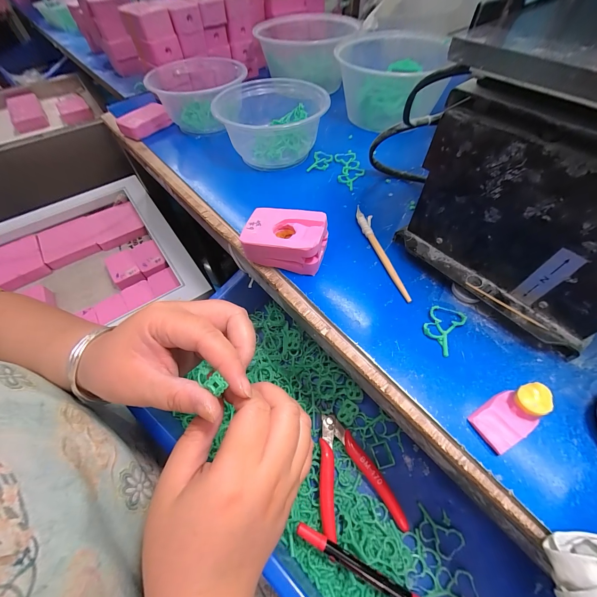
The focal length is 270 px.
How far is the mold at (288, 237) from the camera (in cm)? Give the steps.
Edges: (239, 239), (327, 239)
True size across the view: about 8.0 cm
Apparent size = 327 - 239 = 88 px
Distance from the camera = focal length * true size / apparent size = 270 * 8.0 / 88 = 24.5 cm
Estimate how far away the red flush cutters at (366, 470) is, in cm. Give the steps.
Edges: (333, 416), (333, 542)
True size across the view: about 12.4 cm
Apparent size = 542 - 416 = 126 px
Distance from the camera = focal length * true size / apparent size = 270 * 12.4 / 126 = 26.6 cm
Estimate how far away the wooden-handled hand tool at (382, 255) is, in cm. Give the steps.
Edges: (357, 205), (409, 303)
True size across the view: about 10.4 cm
Apparent size = sqrt((409 - 357)^2 + (303 - 205)^2) = 111 px
Distance from the camera = focal length * true size / apparent size = 270 * 10.4 / 111 = 25.3 cm
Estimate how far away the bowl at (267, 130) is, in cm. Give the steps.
Edges: (210, 105), (330, 105)
True size across the view: about 15.1 cm
Apparent size = 330 - 210 = 120 px
Distance from the camera = focal length * true size / apparent size = 270 * 15.1 / 120 = 34.0 cm
